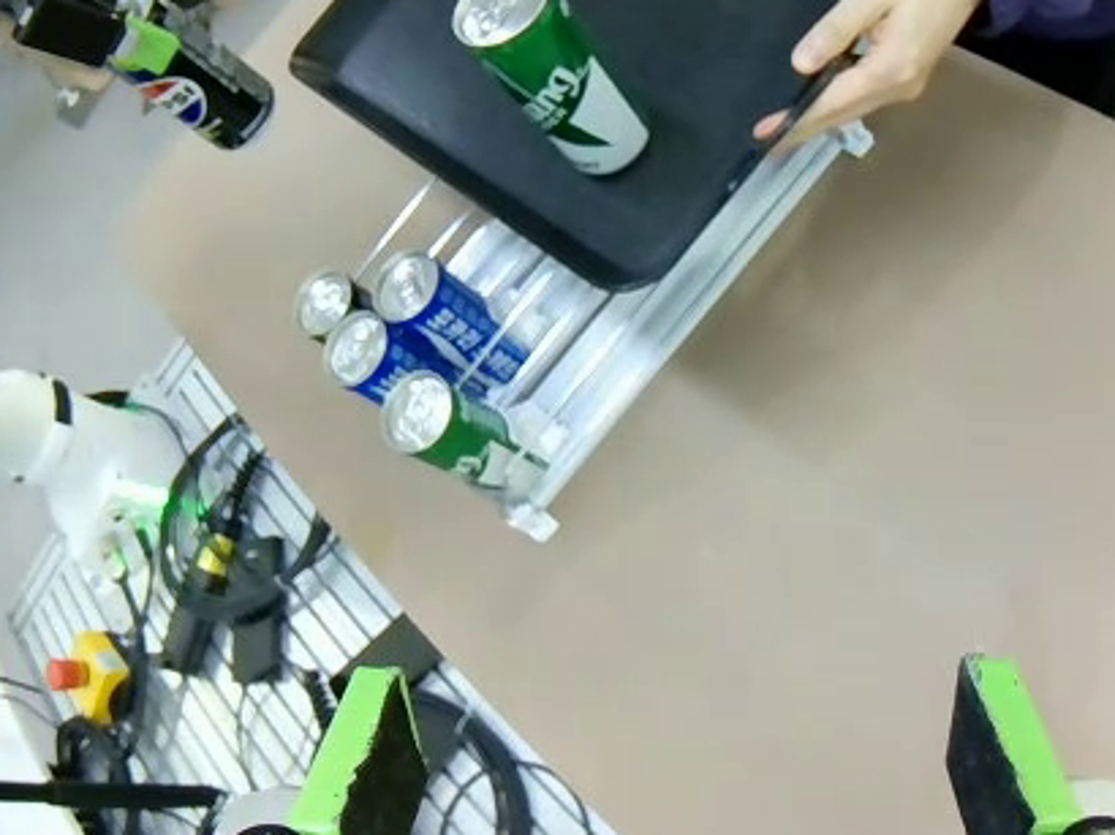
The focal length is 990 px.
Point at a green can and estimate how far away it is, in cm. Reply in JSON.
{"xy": [441, 428], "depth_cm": 58.0}
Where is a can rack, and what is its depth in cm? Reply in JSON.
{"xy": [599, 346], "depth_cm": 72.0}
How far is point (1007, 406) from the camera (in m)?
0.62
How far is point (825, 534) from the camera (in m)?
0.63
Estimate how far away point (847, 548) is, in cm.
62.1
